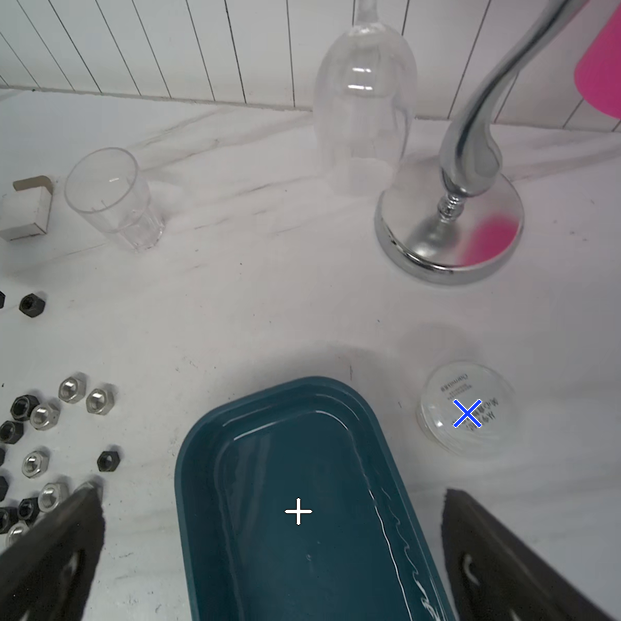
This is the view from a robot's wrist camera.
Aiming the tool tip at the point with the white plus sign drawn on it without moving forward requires 20 mm to the right and 194 mm down.
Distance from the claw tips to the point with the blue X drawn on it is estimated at 227 mm.
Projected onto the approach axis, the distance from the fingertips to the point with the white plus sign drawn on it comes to 137 mm.
